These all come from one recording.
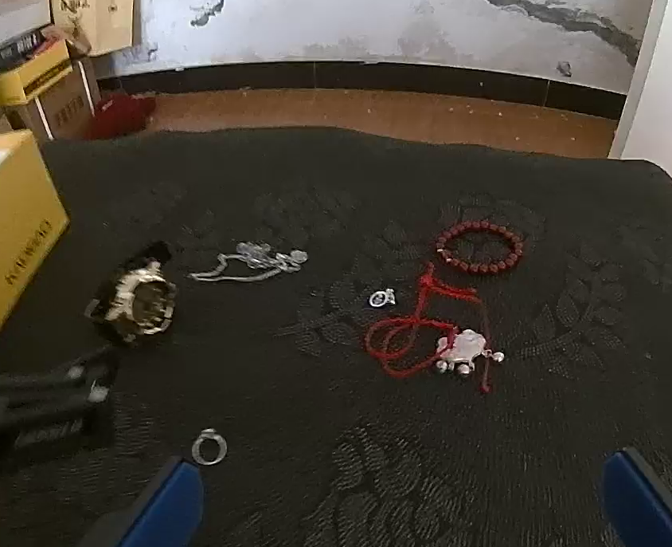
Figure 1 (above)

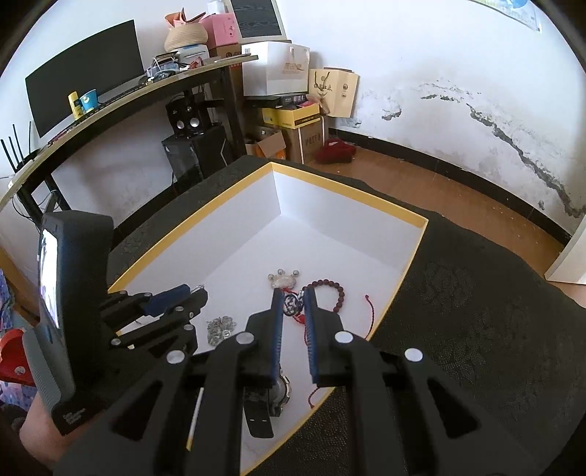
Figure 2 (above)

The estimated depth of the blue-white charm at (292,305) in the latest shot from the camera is 28.2 centimeters.
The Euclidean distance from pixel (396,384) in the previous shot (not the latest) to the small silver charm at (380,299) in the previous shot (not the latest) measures 7.1 centimeters.
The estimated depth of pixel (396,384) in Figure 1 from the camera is 29.6 centimeters.
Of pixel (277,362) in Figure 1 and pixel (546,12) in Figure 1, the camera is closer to pixel (277,362) in Figure 1.
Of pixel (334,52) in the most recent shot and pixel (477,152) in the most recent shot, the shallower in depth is pixel (477,152) in the most recent shot.
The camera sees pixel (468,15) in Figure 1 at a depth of 138.4 centimeters.
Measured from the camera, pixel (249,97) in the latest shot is 109.0 centimeters away.
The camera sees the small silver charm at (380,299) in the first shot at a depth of 34.6 centimeters.
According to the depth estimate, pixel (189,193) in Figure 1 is 45.7 centimeters from the camera.
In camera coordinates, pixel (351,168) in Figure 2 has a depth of 136.2 centimeters.
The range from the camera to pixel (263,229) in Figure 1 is 40.9 centimeters.
